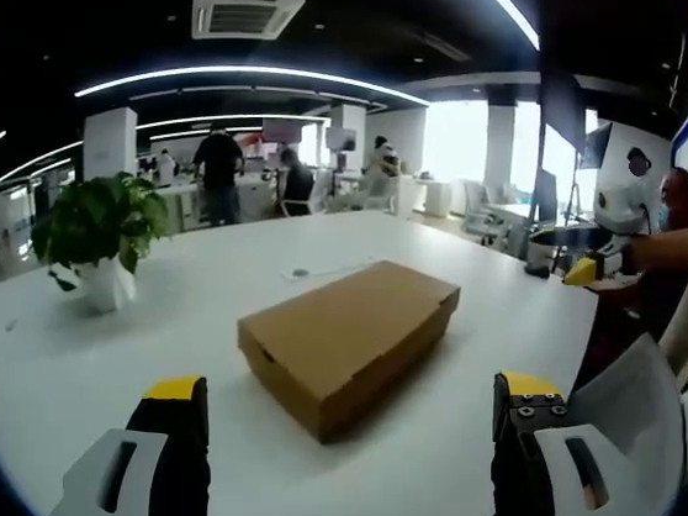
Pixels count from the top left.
How far apart, point to point, are the closed shoe box at <348, 340> and the table at <465, 451> in centimetres? about 19.1cm
Range to the closed shoe box at <348, 340> in centimetres? about 27.0cm
Find which of the table at <465, 451> and the spot at pixel <292, 275> lies farther from the camera. the spot at pixel <292, 275>
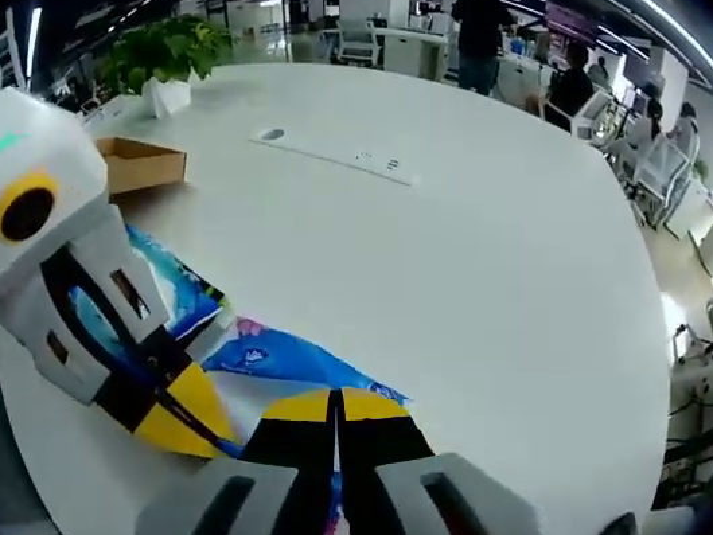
How far apart, point to point, are the flat power strip at <334, 153> and the pack at <293, 358> in centimetres? about 31.5cm
Range to the pack at <293, 358> in centimetres? about 15.2cm
Find which of the table at <495, 284> and the flat power strip at <334, 153> lies farther from the camera. the flat power strip
